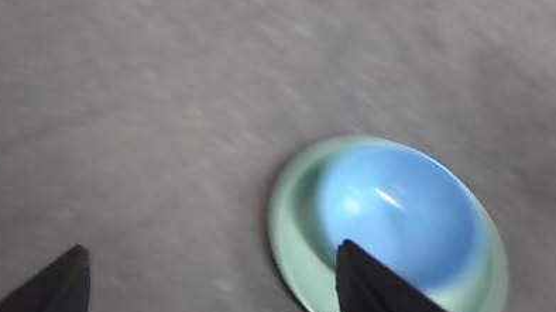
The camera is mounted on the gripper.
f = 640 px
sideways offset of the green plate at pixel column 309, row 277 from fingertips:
7.7 cm to the right
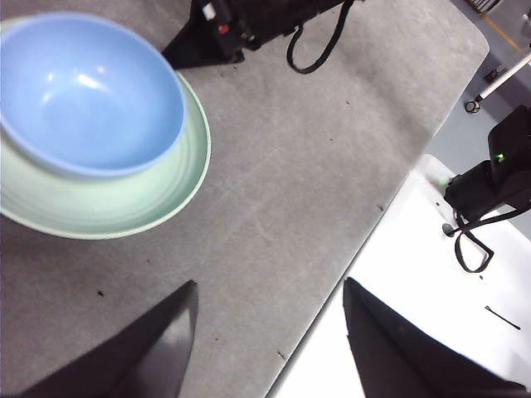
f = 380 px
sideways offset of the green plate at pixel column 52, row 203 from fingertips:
15.9 cm to the left
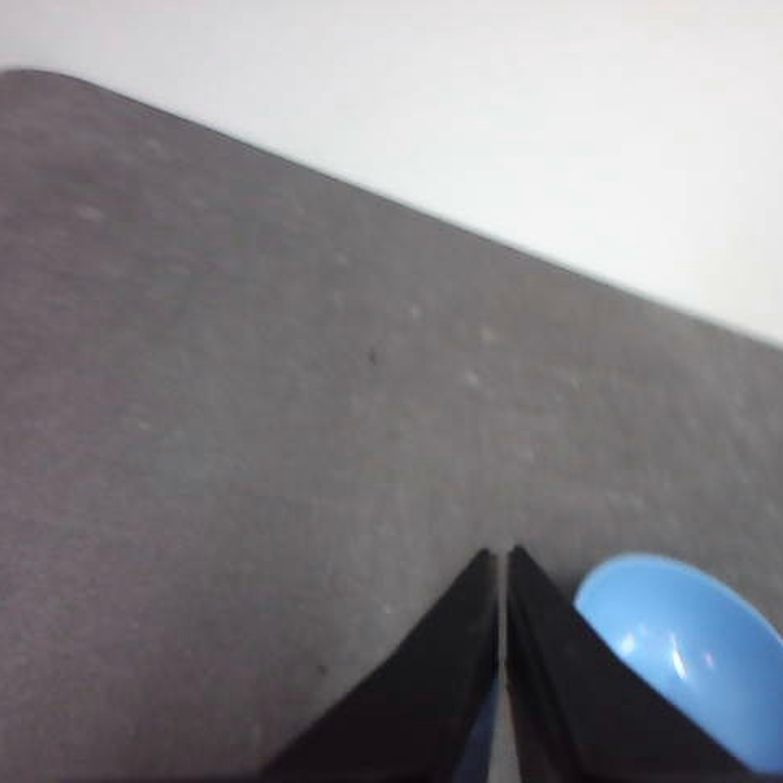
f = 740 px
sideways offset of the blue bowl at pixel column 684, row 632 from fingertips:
9.7 cm to the right
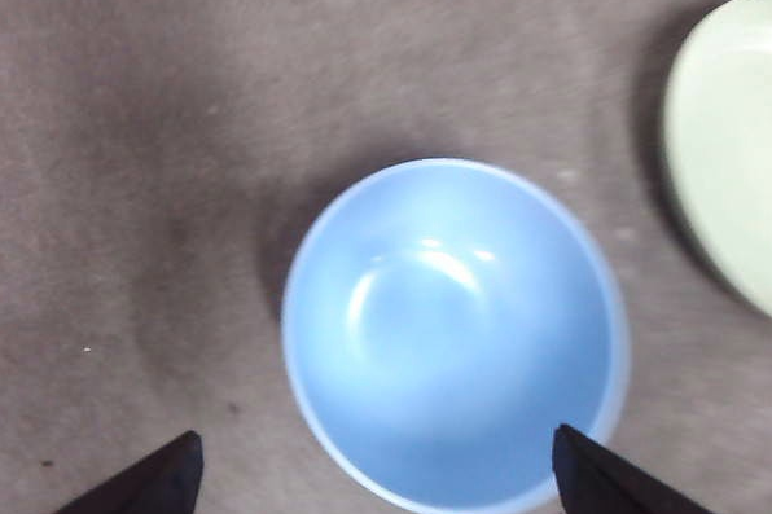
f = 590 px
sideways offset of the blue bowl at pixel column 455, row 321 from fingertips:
3.4 cm to the right
